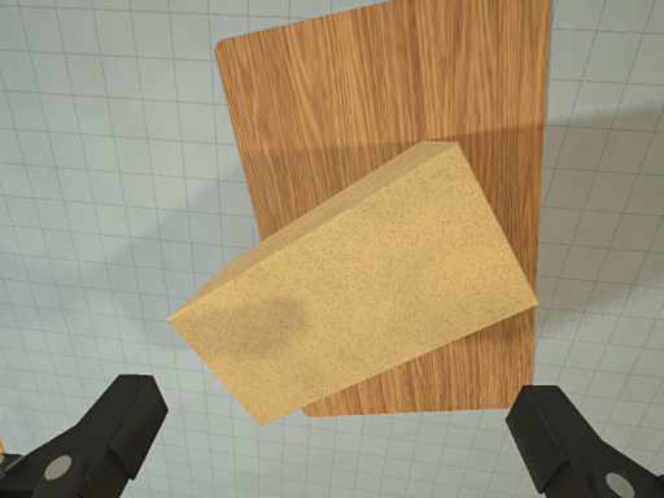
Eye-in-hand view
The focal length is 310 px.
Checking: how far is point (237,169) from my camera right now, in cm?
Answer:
About 22.6 cm
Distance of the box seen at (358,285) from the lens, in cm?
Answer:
About 15.1 cm
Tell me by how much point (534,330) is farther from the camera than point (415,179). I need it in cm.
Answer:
About 11.4 cm
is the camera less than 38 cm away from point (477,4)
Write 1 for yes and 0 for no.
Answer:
1
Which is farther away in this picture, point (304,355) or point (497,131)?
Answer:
Point (497,131)
